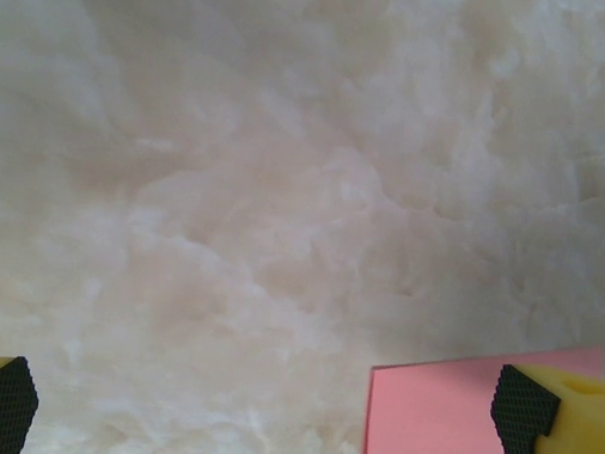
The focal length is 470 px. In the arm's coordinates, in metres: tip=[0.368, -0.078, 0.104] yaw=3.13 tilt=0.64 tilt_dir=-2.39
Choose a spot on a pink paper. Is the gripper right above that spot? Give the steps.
Pink paper: pixel (431, 445)
Where the gripper would land: (146, 298)
Error right in the picture ≈ 0.148 m
Error up in the picture ≈ -0.091 m
Picture right, in the arm's axes = (cos(yaw), sin(yaw)) = (cos(3.13), sin(3.13)) = (-1.000, 0.012)
Picture up, in the arm's axes = (-sin(yaw), cos(yaw)) = (-0.012, -1.000)
Move = error right × picture right + error up × picture up = 0.148 × (-1.000, 0.012) + (-0.091) × (-0.012, -1.000) = (-0.147, 0.093) m
New position = tip + move = (0.368, -0.078) + (-0.147, 0.093) = (0.221, 0.015) m
Length of the move = √((-0.147)² + 0.093²) = 0.174 m
Lined up (within 0.02 m)? 0.174 ≥ 0.02, so no
